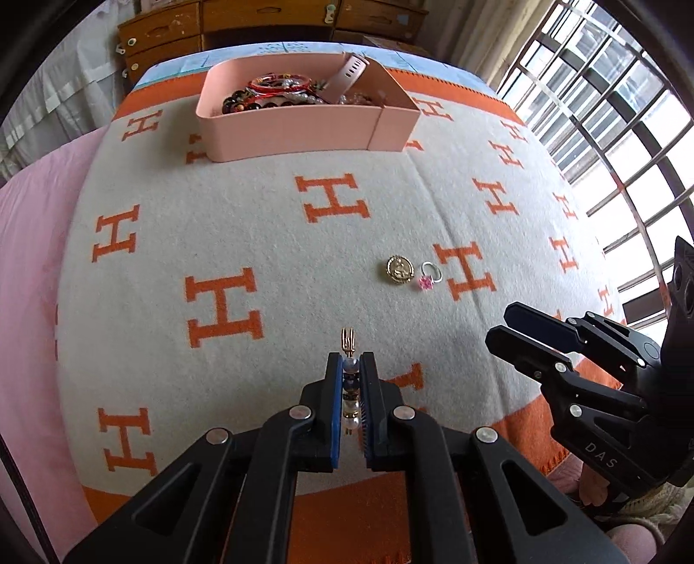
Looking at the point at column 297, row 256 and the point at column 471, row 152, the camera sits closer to the point at column 297, row 256.
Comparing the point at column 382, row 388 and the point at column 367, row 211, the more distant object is the point at column 367, row 211.
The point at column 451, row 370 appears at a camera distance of 16.0 centimeters.
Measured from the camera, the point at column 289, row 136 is 17.5 centimeters away.
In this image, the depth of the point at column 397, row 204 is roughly 19.4 centimeters.
